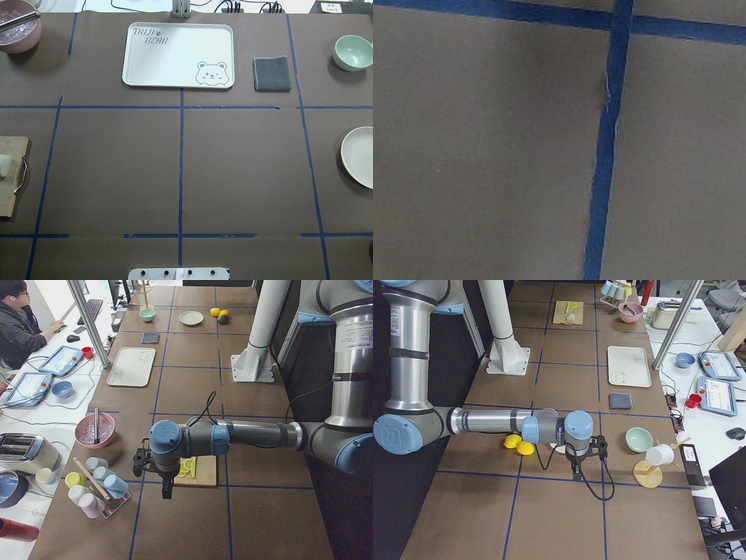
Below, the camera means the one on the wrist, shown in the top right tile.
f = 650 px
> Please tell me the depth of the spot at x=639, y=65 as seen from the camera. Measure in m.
0.35
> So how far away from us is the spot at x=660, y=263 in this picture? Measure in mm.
347
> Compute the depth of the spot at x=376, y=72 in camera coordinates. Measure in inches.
14
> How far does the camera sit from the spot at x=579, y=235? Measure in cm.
35
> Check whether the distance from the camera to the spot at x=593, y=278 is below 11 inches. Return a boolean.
False
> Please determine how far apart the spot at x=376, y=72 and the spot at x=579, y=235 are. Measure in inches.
6
